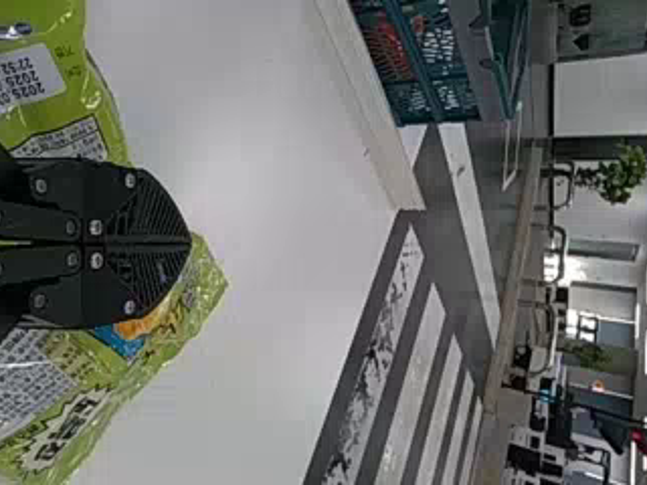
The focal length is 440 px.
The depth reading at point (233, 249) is 37.1 cm.
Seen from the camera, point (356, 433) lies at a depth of 244.6 cm.
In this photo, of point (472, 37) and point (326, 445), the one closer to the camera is point (472, 37).
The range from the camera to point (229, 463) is 38.8 cm.
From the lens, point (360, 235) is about 57.3 cm away.
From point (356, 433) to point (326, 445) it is 34.3 cm.
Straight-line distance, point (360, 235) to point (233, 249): 23.8 cm.
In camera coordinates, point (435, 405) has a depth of 382.0 cm.
